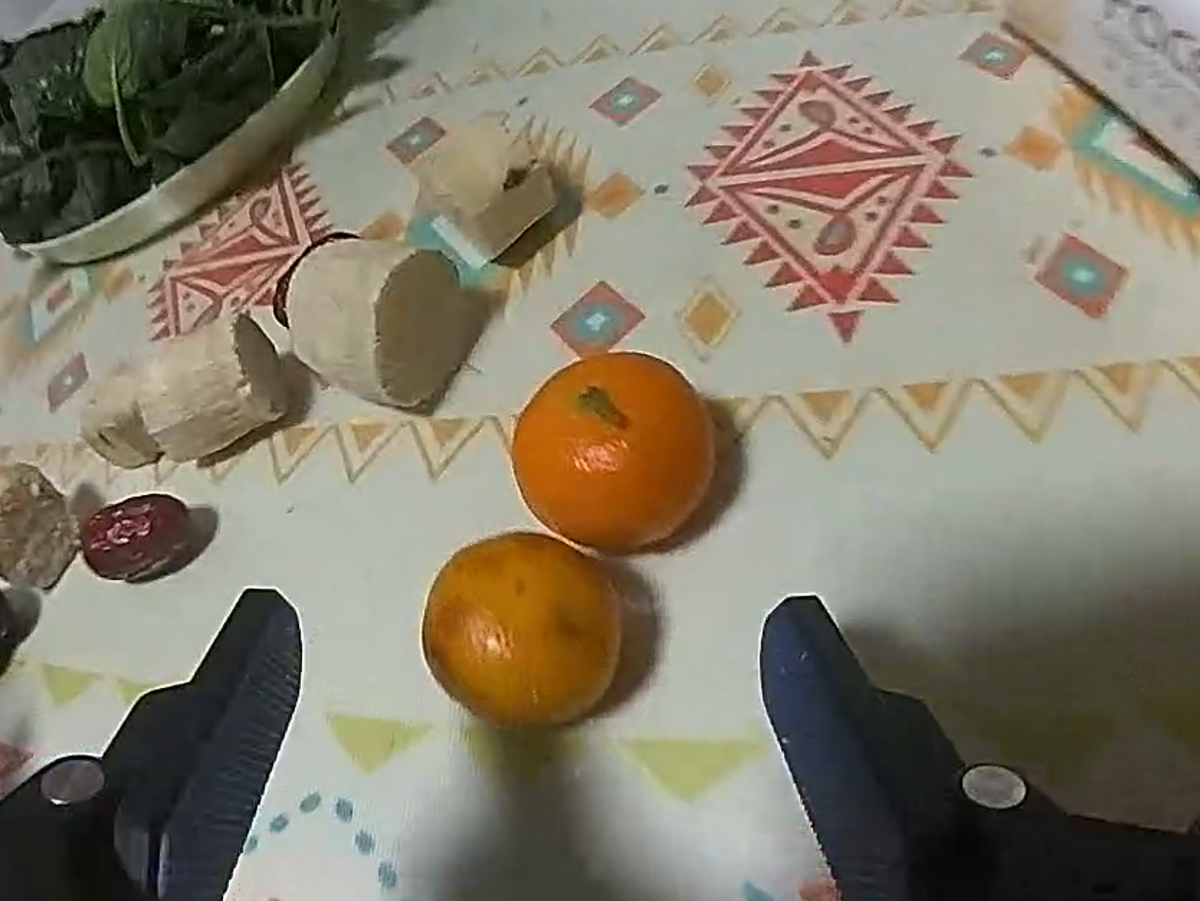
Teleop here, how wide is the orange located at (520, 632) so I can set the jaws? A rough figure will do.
3 cm.
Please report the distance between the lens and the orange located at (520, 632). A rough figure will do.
13 cm.
